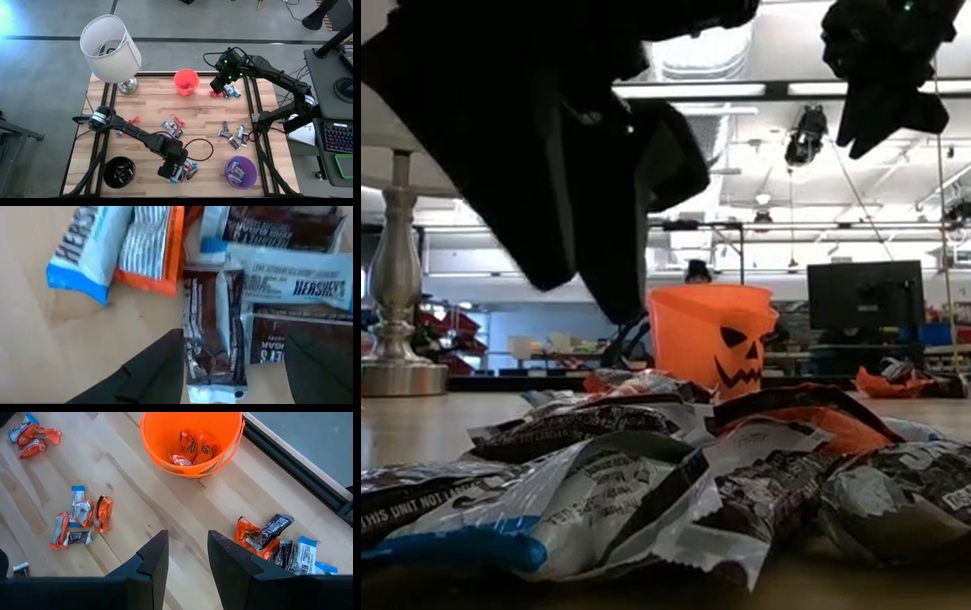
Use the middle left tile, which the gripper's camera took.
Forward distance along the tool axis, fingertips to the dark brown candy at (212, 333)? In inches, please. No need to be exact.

1 inch along the approach axis.

